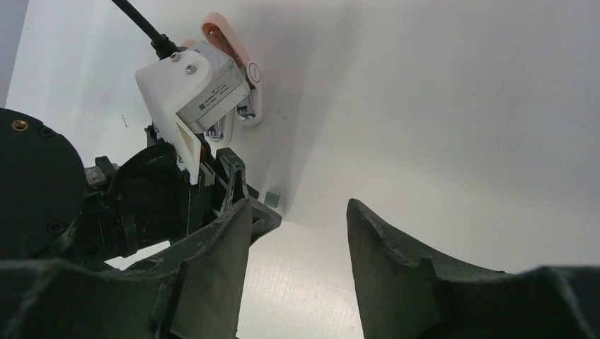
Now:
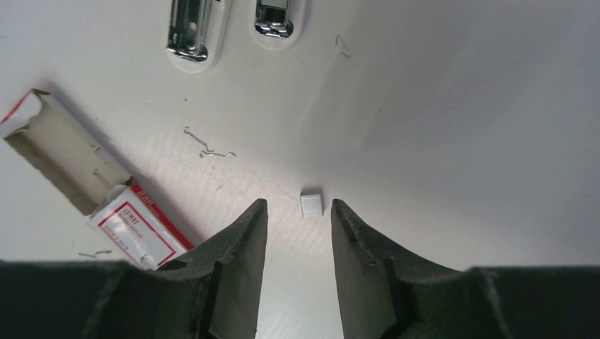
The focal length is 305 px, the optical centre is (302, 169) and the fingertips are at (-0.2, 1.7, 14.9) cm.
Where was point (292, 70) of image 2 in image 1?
[260, 133]
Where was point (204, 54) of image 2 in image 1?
[221, 137]
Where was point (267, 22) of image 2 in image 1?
[241, 112]
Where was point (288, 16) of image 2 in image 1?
[250, 107]
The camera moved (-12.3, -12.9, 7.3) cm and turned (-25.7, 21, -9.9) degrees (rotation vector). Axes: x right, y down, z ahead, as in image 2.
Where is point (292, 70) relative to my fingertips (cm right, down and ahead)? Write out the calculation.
Same point in image 1: (260, 133)
Lens distortion: small
With the camera's turn undone = (260, 133) rotated by (25.7, -21, 9.9) degrees = (135, -66)
Shift in x = 135 − 292 = -157 px
Pixels from centre = 135 − 302 = -167 px
Depth = (focal length × move right − pixels from centre × move ahead) / shift = (305 × (-12.3) − (-167) × 7.3) / (-157) = (-3751.5 − (-1219.1)) / (-157) = -2532.4 / (-157) = 16.1 cm
Right of the camera = (x − centre x) × depth / focal length = (292 − 302) × 16.1 / 305 = -0.5 cm
Down from the camera = (y − centre y) × depth / focal length = (70 − 169) × 16.1 / 305 = -5.2 cm
Offset = (right, down, depth) − fingertips = (-0.5, -5.2, 16.1) − (-0.2, 1.7, 14.9) = (-0.3, -6.9, 1.2) cm
Between the fingers? no
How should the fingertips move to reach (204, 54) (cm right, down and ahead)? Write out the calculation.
Same point in image 1: (221, 137)
Lens distortion: small
With the camera's turn undone = (221, 137) rotated by (25.7, -21, 9.9) degrees = (71, -80)
Shift in y = -80 − 54 = -134 px
Pixels from centre = -80 − 169 = -249 px
Depth = (focal length × move down − pixels from centre × move ahead) / shift = (305 × (-12.9) − (-249) × 7.3) / (-134) = (-3934.5 − (-1817.7)) / (-134) = -2116.8 / (-134) = 15.8 cm
Right of the camera = (x − centre x) × depth / focal length = (204 − 302) × 15.8 / 305 = -5.1 cm
Down from the camera = (y − centre y) × depth / focal length = (54 − 169) × 15.8 / 305 = -6.0 cm
Offset = (right, down, depth) − fingertips = (-5.1, -6.0, 15.8) − (-0.2, 1.7, 14.9) = (-4.9, -7.7, 0.9) cm
Between the fingers? no
